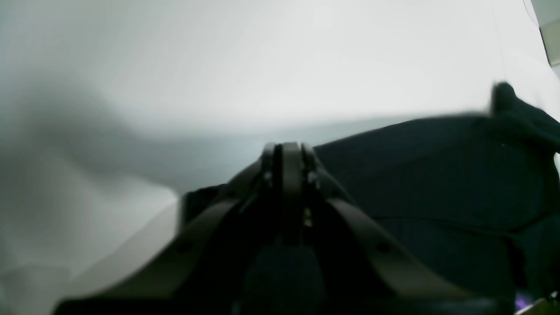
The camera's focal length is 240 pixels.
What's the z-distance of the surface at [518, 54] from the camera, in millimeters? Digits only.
388
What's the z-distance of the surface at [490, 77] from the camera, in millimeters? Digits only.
353
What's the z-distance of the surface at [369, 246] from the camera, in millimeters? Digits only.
63
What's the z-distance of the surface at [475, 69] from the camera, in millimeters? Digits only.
343
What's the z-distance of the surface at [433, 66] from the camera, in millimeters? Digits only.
314
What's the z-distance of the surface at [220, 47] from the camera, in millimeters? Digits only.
225
